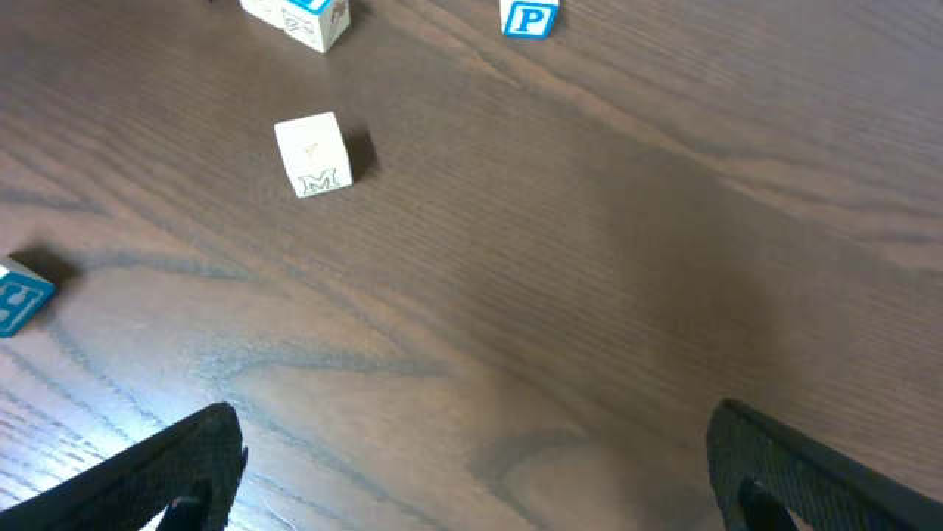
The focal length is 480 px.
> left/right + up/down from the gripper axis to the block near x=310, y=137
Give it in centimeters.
Left by 8.0 cm and up by 2.9 cm
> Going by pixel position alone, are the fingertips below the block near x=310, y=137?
Yes
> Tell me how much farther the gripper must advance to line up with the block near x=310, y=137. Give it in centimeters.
17.1 cm
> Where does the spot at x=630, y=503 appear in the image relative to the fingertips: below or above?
Below
